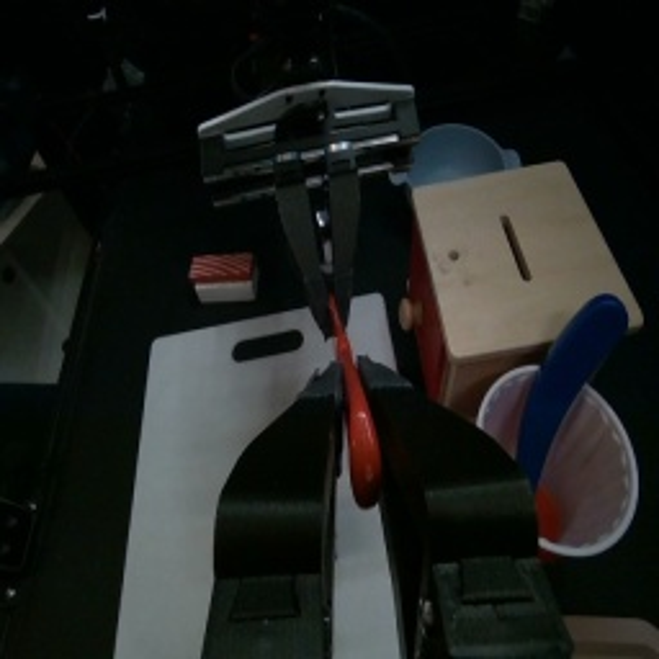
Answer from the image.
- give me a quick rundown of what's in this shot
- A black gripper and a second gripper facing it both hold a red utensil-like object over a white cutting board, with a wooden box, a white cup and a few small items on a dark table.
- Which sits further from the lens, the spot at (613, 552) or the spot at (402, 433)? Answer in a sentence.
- Of the spot at (402, 433) and the spot at (613, 552), the more remote from the camera is the spot at (613, 552).
- closer one? the handle seen at (364, 441) / the spot at (402, 196)
Answer in a sentence.
- Of the handle seen at (364, 441) and the spot at (402, 196), the camera is closer to the handle seen at (364, 441).
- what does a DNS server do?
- Translates domain names into IP addresses.
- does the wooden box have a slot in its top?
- Yes, a narrow one.
- How far into the scene is the spot at (235, 544), counting from the camera? Answer in a sentence.
- From the viewpoint of this photo, the spot at (235, 544) is 2.8 inches away.
